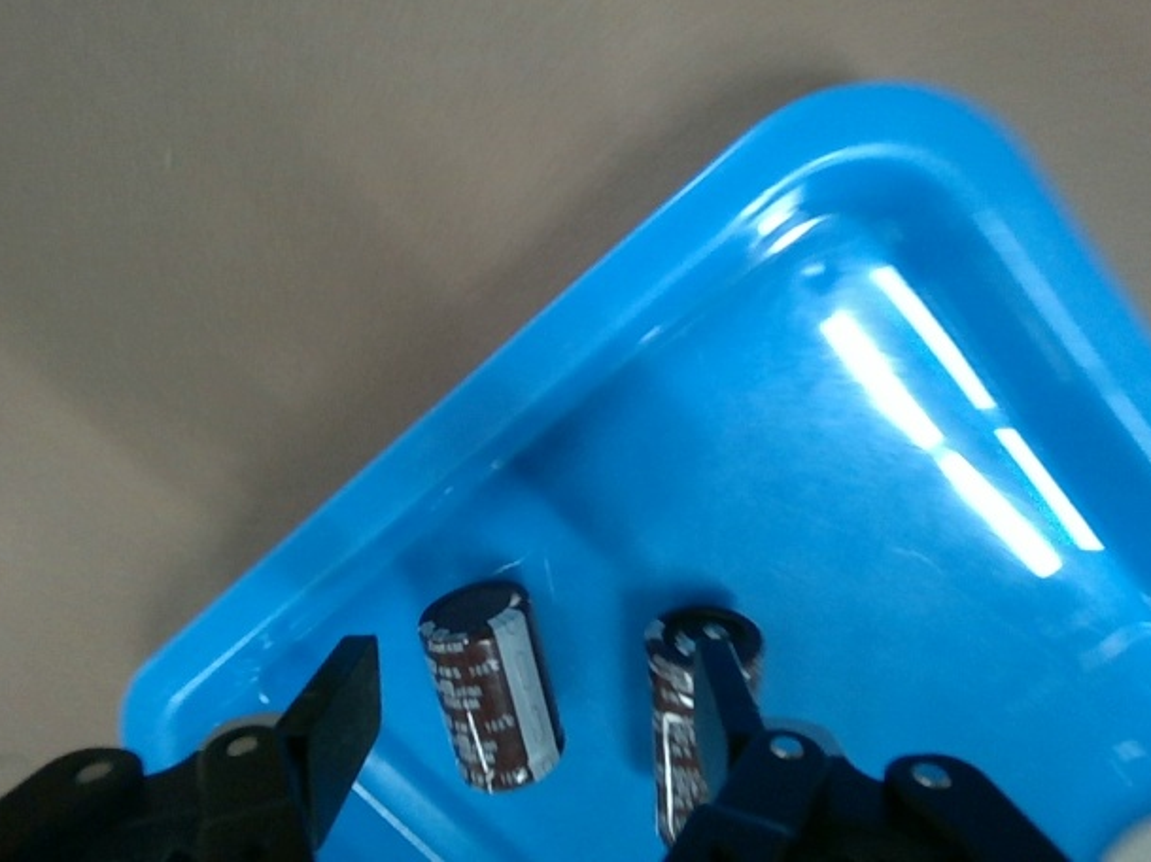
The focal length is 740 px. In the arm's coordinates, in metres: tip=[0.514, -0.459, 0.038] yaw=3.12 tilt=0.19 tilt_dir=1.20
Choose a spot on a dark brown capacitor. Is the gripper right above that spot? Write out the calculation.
Dark brown capacitor: at (475, 634)
Going straight down, the gripper lands at: (553, 598)
Gap right in the picture ≈ -0.018 m
Gap up in the picture ≈ 0.002 m
Picture right, in the arm's axes = (cos(yaw), sin(yaw)) = (cos(3.12), sin(3.12)) = (-1.000, 0.022)
Picture up, in the arm's axes = (-sin(yaw), cos(yaw)) = (-0.022, -1.000)
Move = gap right × picture right + gap up × picture up = -0.018 × (-1.000, 0.022) + 0.002 × (-0.022, -1.000) = (0.018, -0.002) m
Goal = tip + move = (0.514, -0.459) + (0.018, -0.002) = (0.532, -0.461) m
Length of the move = √(0.018² + (-0.002)²) = 0.018 m
Lined up (within 0.02 m)? 0.018 < 0.02, so yes
